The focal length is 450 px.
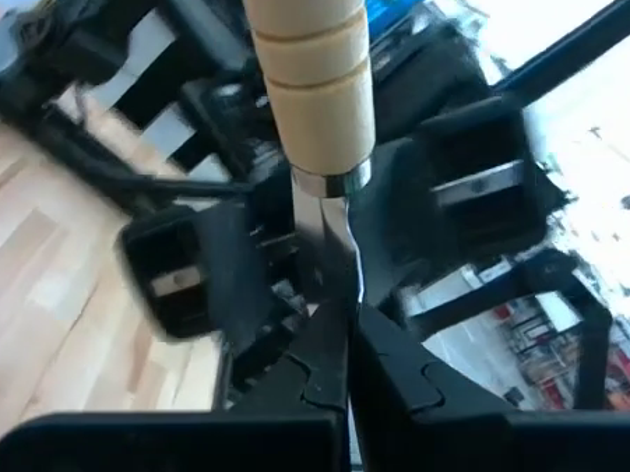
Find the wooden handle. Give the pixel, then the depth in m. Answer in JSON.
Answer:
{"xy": [308, 69], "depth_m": 0.082}

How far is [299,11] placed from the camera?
0.076m

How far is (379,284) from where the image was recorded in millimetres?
196

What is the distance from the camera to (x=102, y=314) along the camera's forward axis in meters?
0.450

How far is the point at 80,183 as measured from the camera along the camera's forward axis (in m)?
0.526

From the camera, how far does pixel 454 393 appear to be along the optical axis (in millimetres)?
63

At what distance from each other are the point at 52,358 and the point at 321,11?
409 millimetres

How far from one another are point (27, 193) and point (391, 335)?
48.9cm

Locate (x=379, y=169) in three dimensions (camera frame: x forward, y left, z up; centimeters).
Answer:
(19.1, -2.7, 2.8)

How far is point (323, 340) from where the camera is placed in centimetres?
8.1

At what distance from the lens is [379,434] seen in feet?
0.249

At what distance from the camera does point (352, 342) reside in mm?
88

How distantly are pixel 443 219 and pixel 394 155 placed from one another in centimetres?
3.7

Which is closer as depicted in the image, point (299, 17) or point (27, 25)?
point (299, 17)

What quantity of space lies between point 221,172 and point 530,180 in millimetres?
647

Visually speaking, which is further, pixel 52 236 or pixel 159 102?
pixel 159 102

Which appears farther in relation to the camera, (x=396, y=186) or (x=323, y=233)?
(x=396, y=186)

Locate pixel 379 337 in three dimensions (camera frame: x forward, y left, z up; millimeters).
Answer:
(84, -12, -19)
